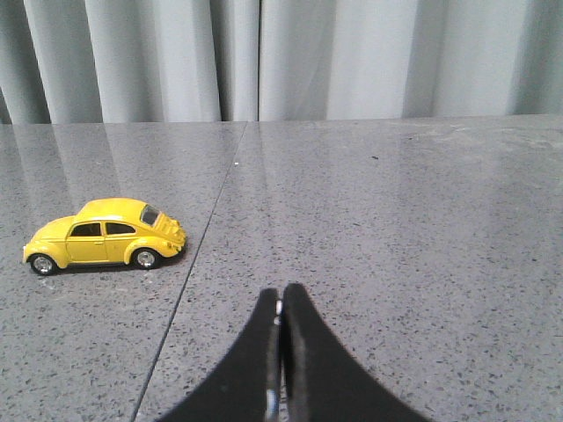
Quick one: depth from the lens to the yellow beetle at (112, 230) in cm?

29.3 cm, roughly.

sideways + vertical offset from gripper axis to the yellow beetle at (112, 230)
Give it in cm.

It's 11.6 cm to the left and 5.1 cm down in the gripper's frame.

